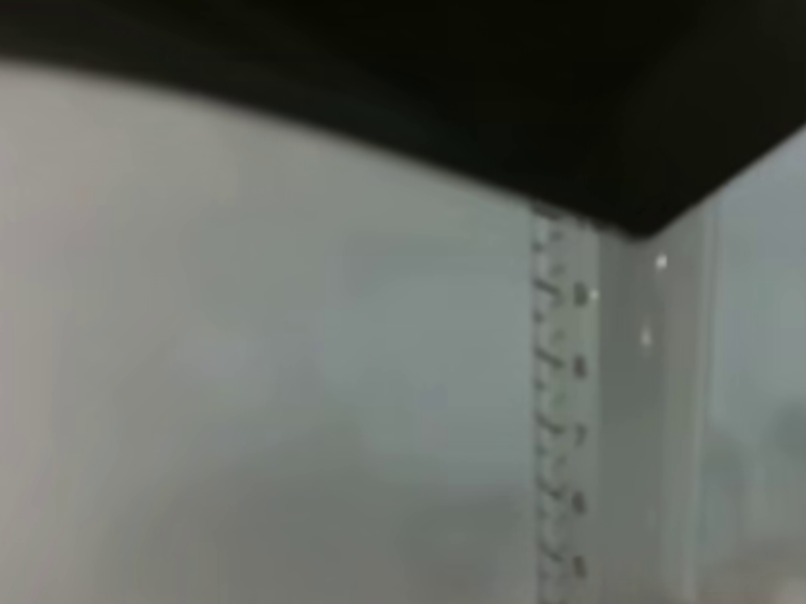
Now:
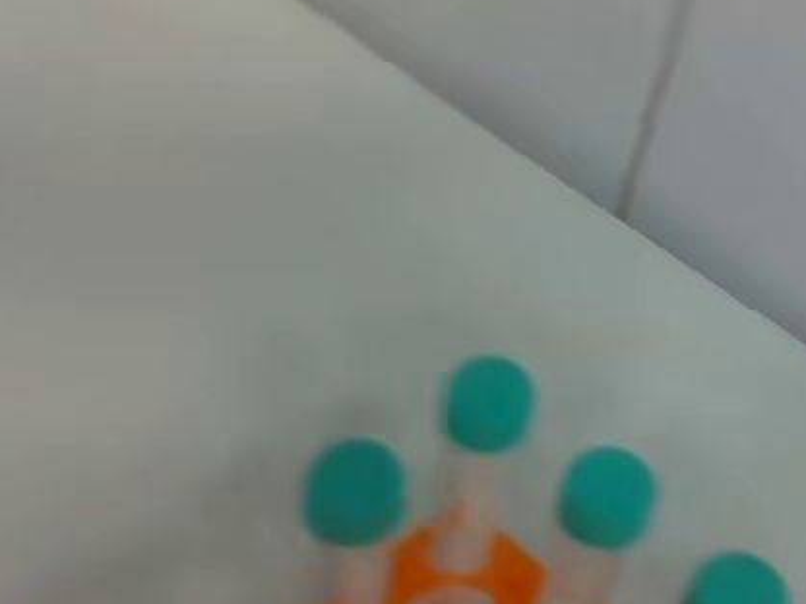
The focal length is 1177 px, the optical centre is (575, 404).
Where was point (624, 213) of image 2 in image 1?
out of view
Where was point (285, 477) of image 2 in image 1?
[733, 457]
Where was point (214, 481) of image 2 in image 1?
[673, 437]
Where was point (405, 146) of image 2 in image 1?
out of view
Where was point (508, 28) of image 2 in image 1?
out of view
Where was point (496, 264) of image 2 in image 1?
out of view
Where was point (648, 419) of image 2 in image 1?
out of view
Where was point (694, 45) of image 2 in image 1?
out of view
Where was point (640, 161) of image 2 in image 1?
out of view
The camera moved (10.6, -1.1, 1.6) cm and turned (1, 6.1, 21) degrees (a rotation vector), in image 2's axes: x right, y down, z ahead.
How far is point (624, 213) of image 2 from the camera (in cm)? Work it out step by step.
Match in image 1: out of view, so can't triangulate
Depth ~ 50.0 cm
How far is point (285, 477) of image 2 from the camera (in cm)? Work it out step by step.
Match in image 1: (733, 457)
Lens distortion: small
Corrected for the turn = (733, 457) rotated by (-1, -6.1, -21) degrees = (622, 440)
Disparity in x = 622 - 285 = 337 px
Pixels from centre = 622 - 575 = 47 px
Depth = (focal length * move right - pixels from centre * move ahead) / disparity = (1177 * 10.6 - 47 * 1.6) / 337 = (12476.2 - 75.2) / 337 = 12401 / 337 = 36.8 cm
